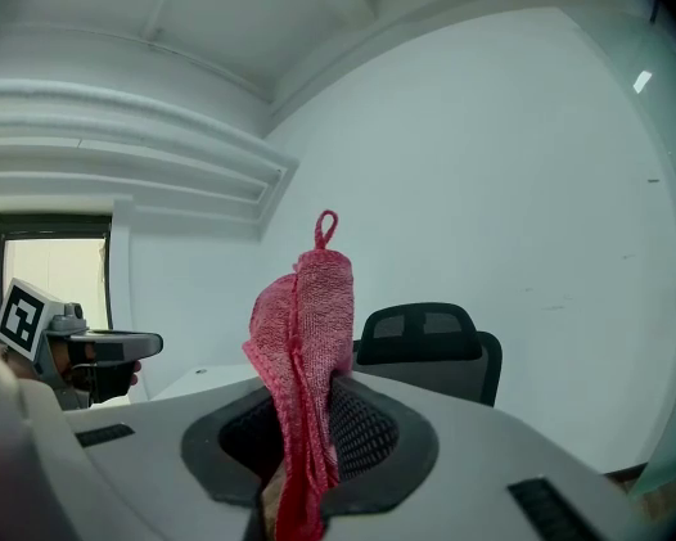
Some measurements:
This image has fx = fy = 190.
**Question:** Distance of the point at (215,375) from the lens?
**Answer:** 872 millimeters

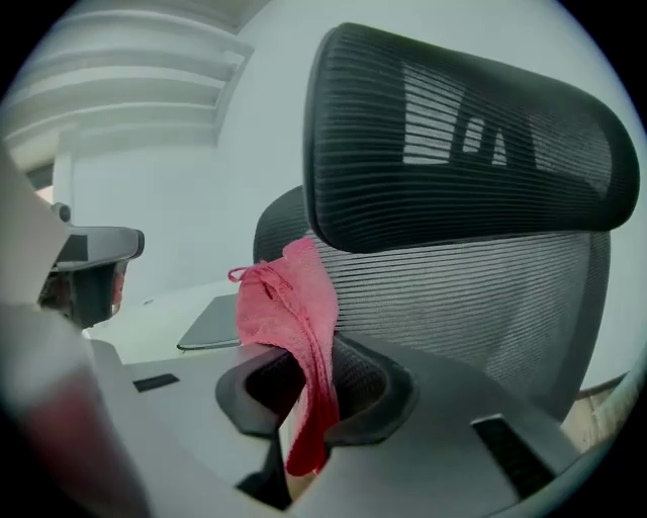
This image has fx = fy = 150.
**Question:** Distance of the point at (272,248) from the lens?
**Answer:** 146 millimeters

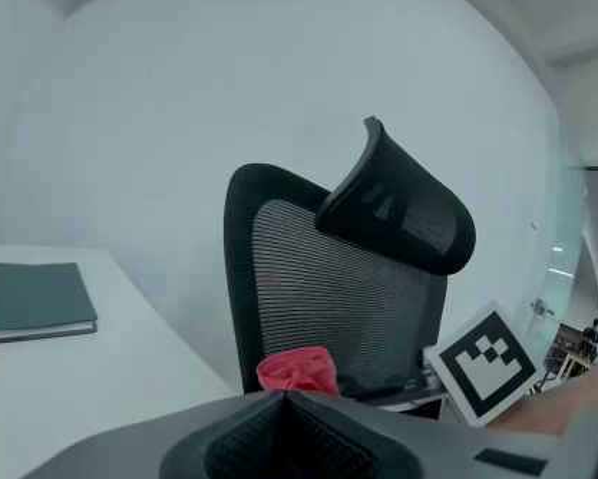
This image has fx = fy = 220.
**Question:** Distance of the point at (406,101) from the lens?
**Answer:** 675 millimeters

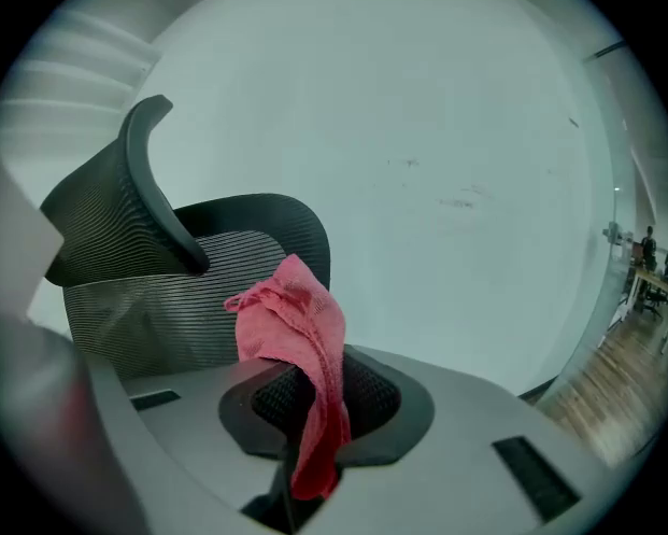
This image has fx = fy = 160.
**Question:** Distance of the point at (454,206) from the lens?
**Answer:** 296 millimeters

